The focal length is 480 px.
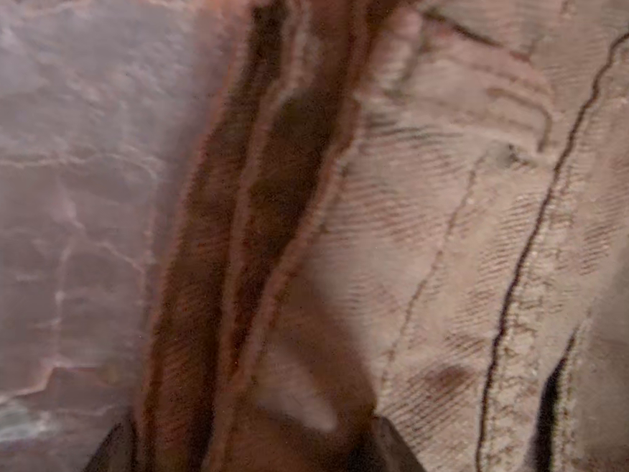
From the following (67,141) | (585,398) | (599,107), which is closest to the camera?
(67,141)

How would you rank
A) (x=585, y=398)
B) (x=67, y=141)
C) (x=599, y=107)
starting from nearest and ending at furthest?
(x=67, y=141), (x=599, y=107), (x=585, y=398)

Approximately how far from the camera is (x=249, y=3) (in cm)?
8.5

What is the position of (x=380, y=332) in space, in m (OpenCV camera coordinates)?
(0.011, 0.015, 0.089)

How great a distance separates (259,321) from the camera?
0.267 feet

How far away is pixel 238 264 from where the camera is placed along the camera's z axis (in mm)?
88

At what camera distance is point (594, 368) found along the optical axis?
153 millimetres

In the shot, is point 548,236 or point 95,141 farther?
point 548,236

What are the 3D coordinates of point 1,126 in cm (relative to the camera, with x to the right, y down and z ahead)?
(-5.0, -1.6, 7.0)

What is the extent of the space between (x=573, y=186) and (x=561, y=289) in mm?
24

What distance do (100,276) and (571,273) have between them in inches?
4.04

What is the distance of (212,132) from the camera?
0.281ft

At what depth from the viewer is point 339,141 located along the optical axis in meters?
0.075

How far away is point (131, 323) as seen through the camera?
92mm

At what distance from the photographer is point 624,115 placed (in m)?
0.109

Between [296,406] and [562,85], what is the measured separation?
0.072 m

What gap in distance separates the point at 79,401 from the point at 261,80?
0.066 metres

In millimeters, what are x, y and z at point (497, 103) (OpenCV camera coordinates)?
(29, -20, 81)

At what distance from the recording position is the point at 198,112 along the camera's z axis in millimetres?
86

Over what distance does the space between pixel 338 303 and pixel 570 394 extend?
0.097 meters

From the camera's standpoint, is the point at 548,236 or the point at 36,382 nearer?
the point at 36,382

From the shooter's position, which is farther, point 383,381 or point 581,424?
point 581,424
